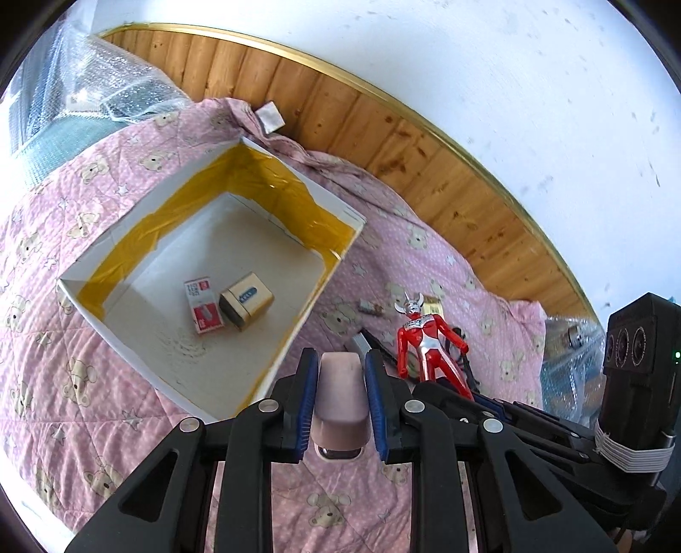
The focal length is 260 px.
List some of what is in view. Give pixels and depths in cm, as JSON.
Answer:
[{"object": "small red-and-white box", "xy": [203, 304], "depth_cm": 29.7}]

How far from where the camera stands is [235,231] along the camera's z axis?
1.241 ft

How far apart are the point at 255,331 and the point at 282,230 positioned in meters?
0.182

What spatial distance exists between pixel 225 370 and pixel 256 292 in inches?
4.11

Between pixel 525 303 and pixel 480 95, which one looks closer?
pixel 480 95

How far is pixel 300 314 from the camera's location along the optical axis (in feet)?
1.200

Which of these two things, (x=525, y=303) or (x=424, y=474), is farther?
(x=525, y=303)

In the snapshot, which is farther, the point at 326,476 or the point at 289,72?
the point at 289,72

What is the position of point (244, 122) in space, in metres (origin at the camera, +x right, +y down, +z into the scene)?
(-0.205, -0.355, 0.450)

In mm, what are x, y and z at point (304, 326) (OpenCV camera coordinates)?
(-51, 54, 368)

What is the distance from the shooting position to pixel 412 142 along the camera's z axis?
43.8 centimetres

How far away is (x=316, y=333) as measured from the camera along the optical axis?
37.1 cm

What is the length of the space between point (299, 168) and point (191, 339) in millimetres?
388

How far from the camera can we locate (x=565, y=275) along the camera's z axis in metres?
0.498

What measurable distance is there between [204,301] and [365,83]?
458mm

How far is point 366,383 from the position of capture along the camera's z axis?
0.103 m

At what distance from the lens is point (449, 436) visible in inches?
2.49

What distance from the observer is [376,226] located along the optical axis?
1.700ft
